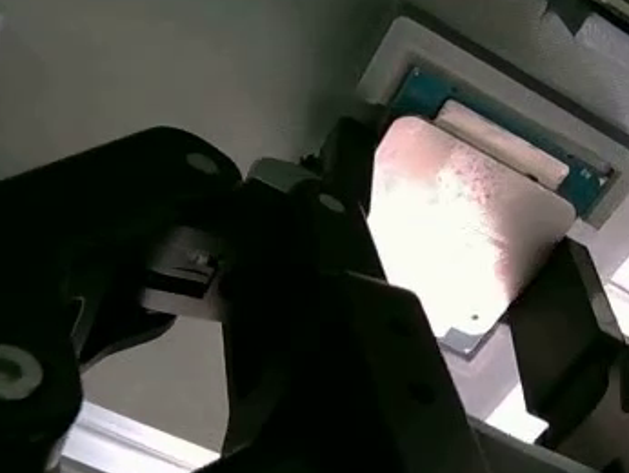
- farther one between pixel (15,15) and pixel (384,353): pixel (15,15)
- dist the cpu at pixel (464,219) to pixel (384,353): 7 cm
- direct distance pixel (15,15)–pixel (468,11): 9 cm
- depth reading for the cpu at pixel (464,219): 14 cm
